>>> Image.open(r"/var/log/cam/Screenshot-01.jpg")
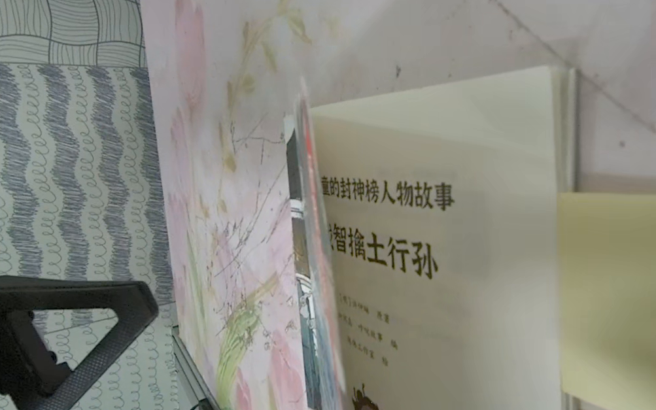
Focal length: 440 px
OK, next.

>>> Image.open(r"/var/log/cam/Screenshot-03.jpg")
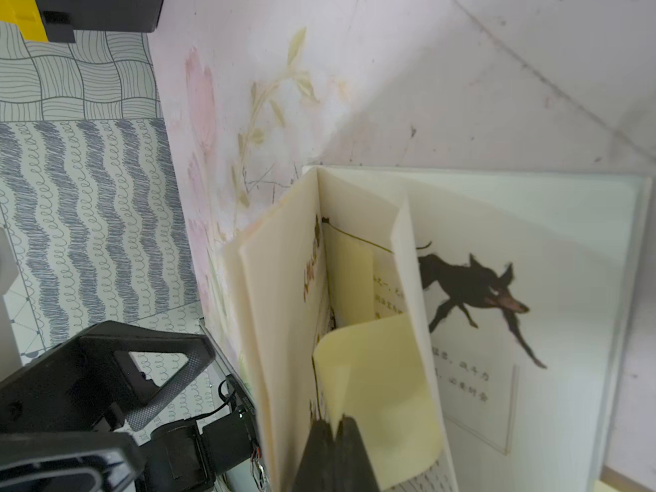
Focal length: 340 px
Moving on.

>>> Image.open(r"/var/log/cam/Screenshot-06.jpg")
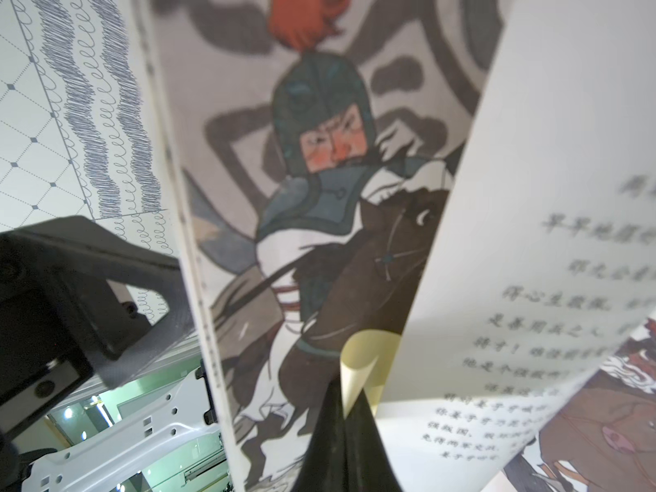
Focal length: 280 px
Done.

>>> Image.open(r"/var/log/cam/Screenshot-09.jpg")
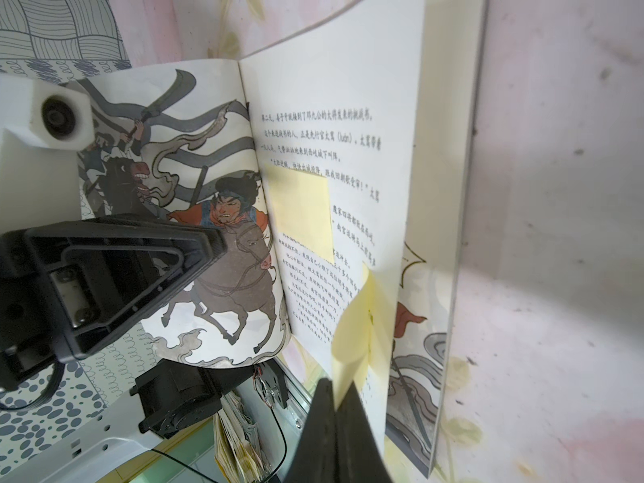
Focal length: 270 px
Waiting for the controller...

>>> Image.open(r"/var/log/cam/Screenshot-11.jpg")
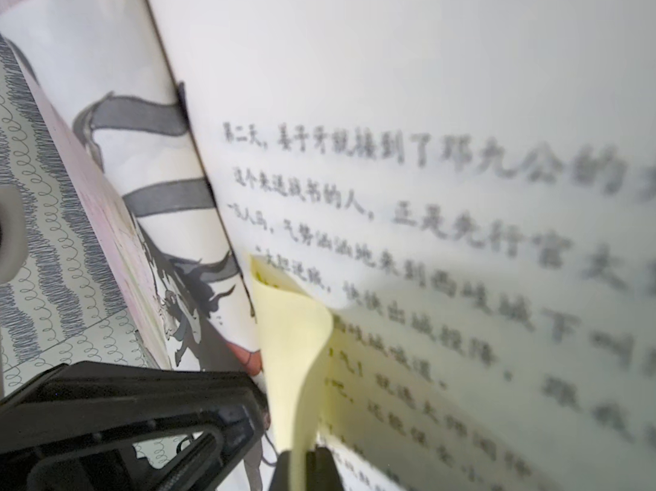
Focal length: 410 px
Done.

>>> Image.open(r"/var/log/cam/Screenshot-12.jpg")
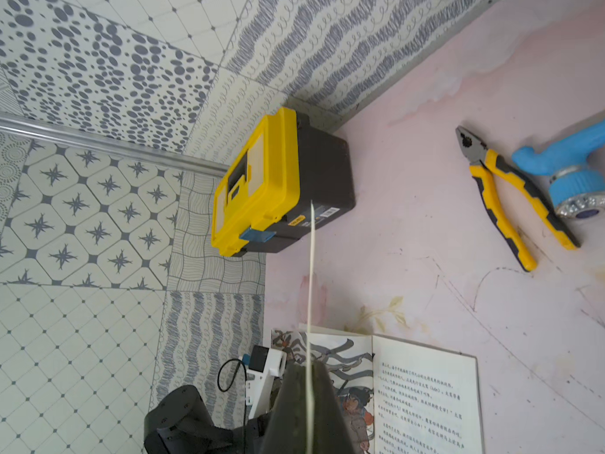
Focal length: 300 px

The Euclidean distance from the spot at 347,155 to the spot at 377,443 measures 43.6 cm.
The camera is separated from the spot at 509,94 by 33.3 cm.
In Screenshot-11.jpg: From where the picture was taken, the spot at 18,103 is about 44.0 cm away.
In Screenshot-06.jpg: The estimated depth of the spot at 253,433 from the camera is 9.3 cm.
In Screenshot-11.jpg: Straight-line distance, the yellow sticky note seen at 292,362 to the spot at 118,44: 8.1 cm.
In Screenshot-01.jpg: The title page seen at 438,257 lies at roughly 16.1 cm from the camera.
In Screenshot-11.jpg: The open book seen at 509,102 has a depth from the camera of 4.4 cm.
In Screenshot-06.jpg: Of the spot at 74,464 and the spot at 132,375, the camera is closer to the spot at 132,375.
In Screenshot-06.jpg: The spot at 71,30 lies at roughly 34.9 cm from the camera.
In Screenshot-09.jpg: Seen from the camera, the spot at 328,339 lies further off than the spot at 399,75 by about 12.0 cm.
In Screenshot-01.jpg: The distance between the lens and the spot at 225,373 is 47.5 cm.
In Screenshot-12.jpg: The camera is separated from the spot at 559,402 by 27.0 cm.
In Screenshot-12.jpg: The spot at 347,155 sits 56.8 cm from the camera.
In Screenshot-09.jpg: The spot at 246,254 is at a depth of 21.1 cm.
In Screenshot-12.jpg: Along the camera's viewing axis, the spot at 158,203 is 79.9 cm out.
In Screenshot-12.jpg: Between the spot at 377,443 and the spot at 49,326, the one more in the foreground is the spot at 377,443.
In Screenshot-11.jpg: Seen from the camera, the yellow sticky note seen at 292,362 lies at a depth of 10.1 cm.
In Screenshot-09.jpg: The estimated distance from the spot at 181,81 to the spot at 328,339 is 19.3 cm.
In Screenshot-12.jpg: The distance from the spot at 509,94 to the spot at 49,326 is 90.2 cm.
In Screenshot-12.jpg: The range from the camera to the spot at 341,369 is 49.5 cm.
